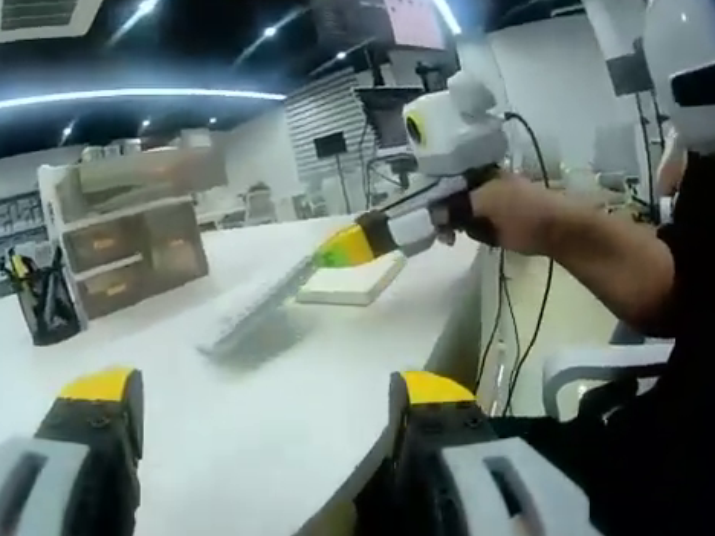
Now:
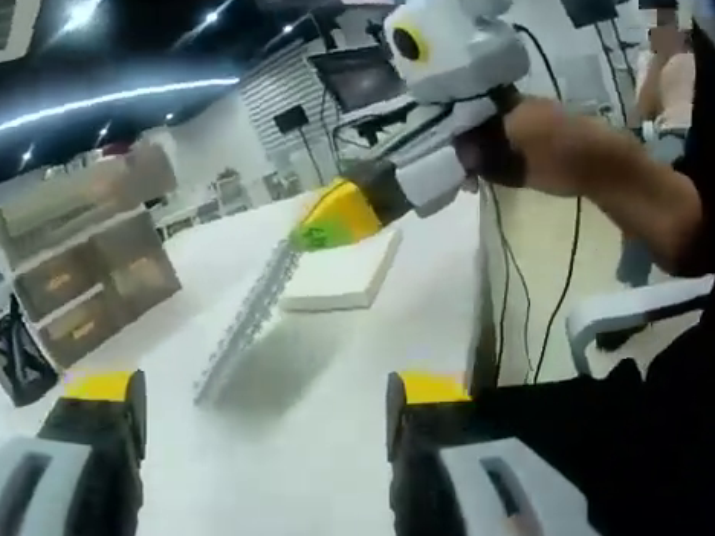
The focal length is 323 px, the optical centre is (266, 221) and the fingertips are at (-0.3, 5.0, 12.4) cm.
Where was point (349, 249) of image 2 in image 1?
[350, 269]
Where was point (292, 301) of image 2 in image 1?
[304, 295]
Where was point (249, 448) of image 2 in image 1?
[249, 399]
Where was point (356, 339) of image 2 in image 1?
[351, 328]
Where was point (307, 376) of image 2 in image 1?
[307, 348]
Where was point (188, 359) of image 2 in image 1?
[203, 330]
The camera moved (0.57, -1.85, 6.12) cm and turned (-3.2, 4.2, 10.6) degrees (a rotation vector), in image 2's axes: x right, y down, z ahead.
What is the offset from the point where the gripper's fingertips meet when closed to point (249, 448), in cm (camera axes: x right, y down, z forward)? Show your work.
In image 1: (249, 399)
Lens distortion: too large to triangulate
Depth by eye ≈ 14.1 cm
Right of the camera ≈ -0.9 cm
Down from the camera ≈ 12.1 cm
From the fingertips = (right, down, depth) − fingertips = (-0.9, 12.1, 14.1) − (-0.3, 5.0, 12.4) = (-0.6, 7.1, 1.7) cm
Between the fingers? no
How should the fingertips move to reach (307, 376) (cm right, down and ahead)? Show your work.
In image 1: (307, 348)
Lens distortion: too large to triangulate
Depth by eye ≈ 18.4 cm
Right of the camera ≈ 2.6 cm
Down from the camera ≈ 9.7 cm
From the fingertips = (right, down, depth) − fingertips = (2.6, 9.7, 18.4) − (-0.3, 5.0, 12.4) = (2.9, 4.7, 6.0) cm
Between the fingers? no
